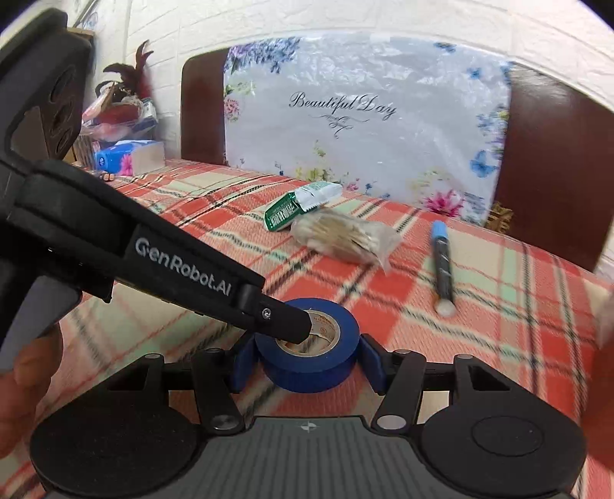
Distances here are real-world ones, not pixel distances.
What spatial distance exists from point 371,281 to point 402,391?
14.5cm

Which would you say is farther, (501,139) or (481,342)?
(501,139)

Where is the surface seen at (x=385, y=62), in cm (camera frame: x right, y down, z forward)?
(9.9, -27.5, 29.3)

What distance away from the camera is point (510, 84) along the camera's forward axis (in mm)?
227

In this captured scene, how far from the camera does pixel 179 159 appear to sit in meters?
0.557

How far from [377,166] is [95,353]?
383 millimetres

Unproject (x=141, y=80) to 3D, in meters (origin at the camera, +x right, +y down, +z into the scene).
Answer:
(-0.454, -0.509, 0.530)

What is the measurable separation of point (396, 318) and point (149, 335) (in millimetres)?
159

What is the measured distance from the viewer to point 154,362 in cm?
8.0

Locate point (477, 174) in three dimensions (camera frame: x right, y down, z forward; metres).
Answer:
(0.213, -0.124, 0.305)

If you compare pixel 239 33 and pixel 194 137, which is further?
pixel 194 137

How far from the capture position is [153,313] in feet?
0.557

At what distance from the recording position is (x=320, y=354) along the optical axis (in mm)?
114

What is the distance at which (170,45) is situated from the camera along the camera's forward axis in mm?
456

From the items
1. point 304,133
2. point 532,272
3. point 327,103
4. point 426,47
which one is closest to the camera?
point 532,272

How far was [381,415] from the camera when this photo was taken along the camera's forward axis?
6.0 cm

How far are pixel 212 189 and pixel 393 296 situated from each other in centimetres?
27.7

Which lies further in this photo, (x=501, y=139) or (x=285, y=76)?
(x=285, y=76)

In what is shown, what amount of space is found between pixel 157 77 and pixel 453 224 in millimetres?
741

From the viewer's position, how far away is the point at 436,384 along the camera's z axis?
0.277 feet

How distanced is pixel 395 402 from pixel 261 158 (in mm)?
476

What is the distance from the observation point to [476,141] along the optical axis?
286 millimetres

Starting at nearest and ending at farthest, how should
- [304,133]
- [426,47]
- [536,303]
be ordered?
[536,303] → [426,47] → [304,133]
